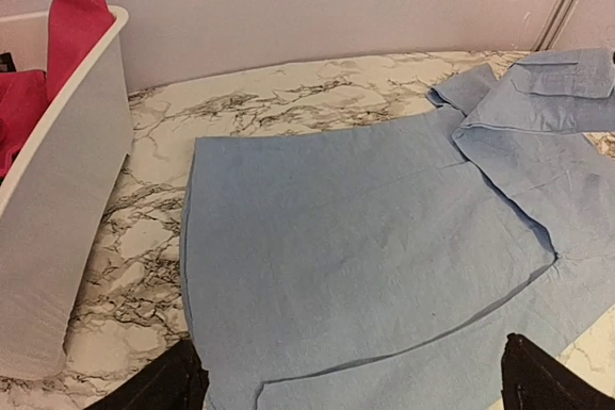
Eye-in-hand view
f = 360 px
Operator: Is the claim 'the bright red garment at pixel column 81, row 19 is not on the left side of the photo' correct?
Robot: no
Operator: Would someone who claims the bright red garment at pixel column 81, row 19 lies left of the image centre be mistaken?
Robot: no
